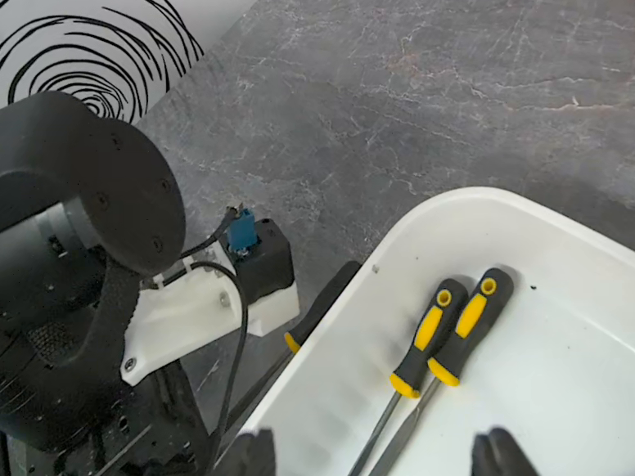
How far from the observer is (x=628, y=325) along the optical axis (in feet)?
0.811

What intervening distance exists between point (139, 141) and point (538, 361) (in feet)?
0.680

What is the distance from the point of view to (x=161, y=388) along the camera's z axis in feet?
0.901

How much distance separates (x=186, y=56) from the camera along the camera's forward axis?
0.677 metres

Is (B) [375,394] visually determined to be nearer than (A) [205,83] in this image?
Yes

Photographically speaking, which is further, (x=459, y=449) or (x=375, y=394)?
(x=375, y=394)

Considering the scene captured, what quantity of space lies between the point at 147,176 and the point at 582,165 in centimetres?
24.1

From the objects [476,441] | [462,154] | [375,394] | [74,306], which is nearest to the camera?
[476,441]

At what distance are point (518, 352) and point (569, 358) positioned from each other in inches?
0.99

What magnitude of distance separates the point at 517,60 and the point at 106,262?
1.001ft

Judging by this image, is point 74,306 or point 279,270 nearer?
point 74,306

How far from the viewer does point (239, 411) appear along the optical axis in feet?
1.193

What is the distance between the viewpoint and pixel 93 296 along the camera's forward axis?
20.5 centimetres

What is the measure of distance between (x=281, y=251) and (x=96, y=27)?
1.500ft

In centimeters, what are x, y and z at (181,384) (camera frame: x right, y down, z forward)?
(-6.5, 6.4, 29.2)

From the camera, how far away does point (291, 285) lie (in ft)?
0.989

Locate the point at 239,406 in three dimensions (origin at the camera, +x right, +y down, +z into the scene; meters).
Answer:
(-0.046, 0.093, 0.367)

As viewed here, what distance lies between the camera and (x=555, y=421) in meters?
0.258

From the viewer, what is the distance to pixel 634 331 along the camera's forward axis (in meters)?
0.246

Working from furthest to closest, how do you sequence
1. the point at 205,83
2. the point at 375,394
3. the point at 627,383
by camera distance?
the point at 205,83 → the point at 375,394 → the point at 627,383

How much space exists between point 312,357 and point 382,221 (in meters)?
0.120

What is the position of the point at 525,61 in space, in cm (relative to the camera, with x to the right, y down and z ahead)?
(14.9, -11.7, 36.4)

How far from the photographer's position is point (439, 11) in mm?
439
